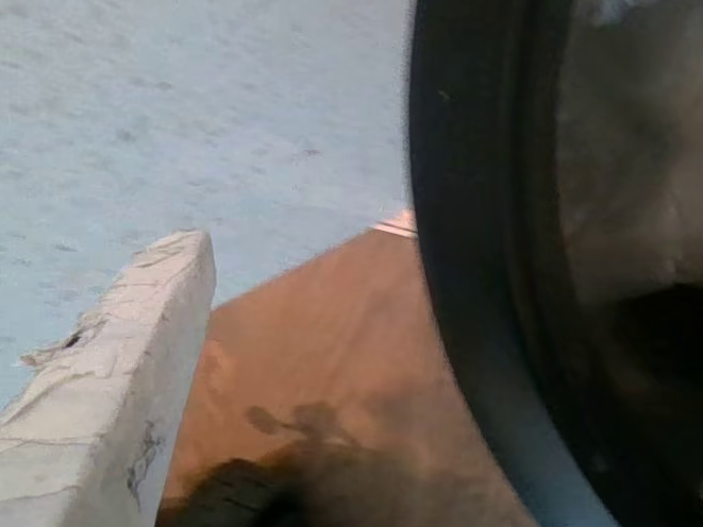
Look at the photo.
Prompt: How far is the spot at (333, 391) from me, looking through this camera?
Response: 0.530 metres.

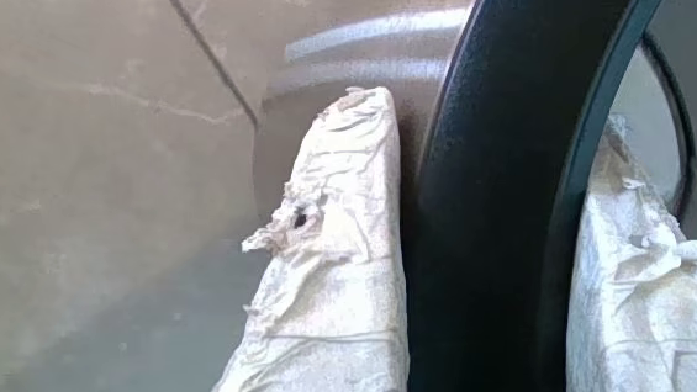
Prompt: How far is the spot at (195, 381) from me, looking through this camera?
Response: 0.476 metres.

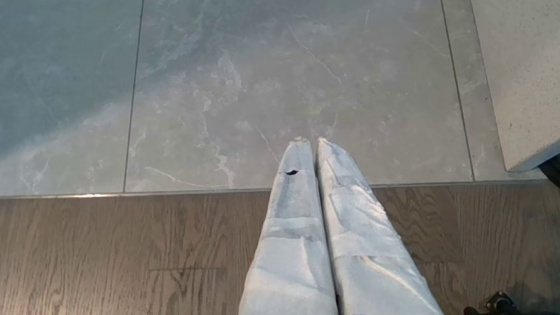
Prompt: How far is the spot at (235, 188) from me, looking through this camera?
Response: 0.707 metres.

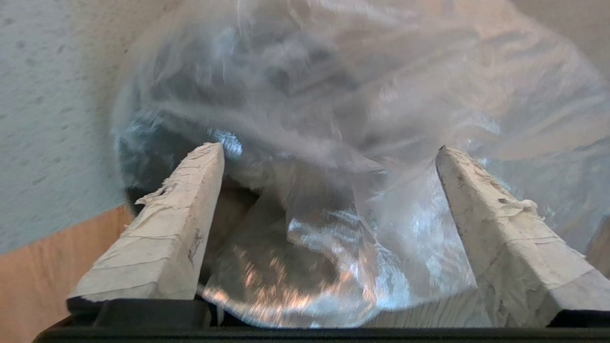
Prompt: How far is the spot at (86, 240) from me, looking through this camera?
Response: 0.718 metres.

